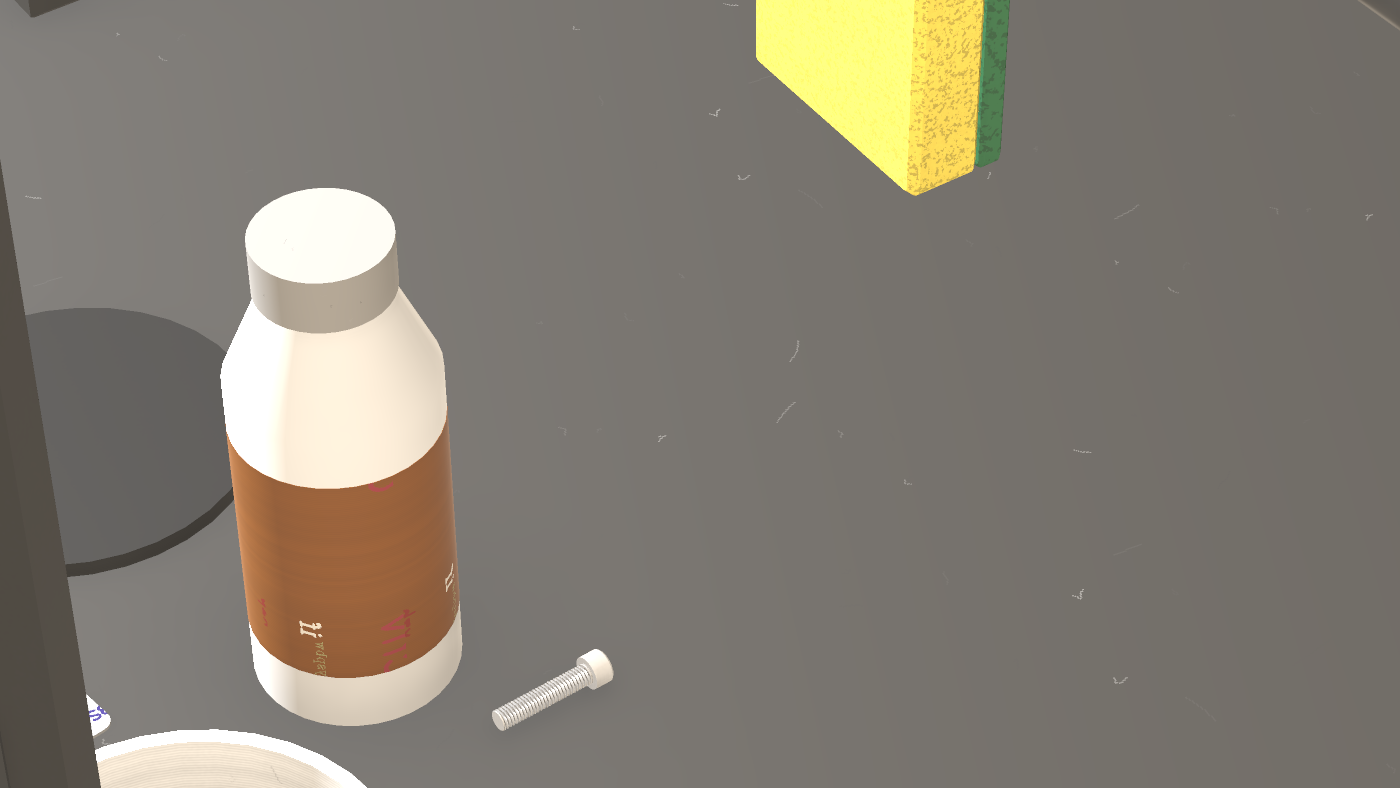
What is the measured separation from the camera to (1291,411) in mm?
900

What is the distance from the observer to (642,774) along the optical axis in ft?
2.675

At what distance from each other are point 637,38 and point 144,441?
196 millimetres

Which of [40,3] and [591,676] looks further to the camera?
[40,3]

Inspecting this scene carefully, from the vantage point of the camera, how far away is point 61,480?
878 millimetres

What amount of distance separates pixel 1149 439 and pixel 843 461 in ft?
0.236

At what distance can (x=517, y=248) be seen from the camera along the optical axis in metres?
0.945

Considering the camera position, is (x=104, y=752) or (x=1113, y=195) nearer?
(x=104, y=752)

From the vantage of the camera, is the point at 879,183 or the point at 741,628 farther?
the point at 879,183

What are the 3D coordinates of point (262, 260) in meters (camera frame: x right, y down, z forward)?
(-0.087, -0.026, 0.758)

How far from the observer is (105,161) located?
97.2 centimetres

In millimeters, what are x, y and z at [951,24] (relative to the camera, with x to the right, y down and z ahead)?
(52, -77, 794)

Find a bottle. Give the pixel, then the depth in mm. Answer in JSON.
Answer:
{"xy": [341, 467], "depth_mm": 775}

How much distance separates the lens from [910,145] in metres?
0.812

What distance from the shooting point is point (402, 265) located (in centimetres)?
94.1

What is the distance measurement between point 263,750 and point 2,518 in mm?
226

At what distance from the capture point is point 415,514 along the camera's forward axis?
2.603 ft

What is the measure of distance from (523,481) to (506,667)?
59mm
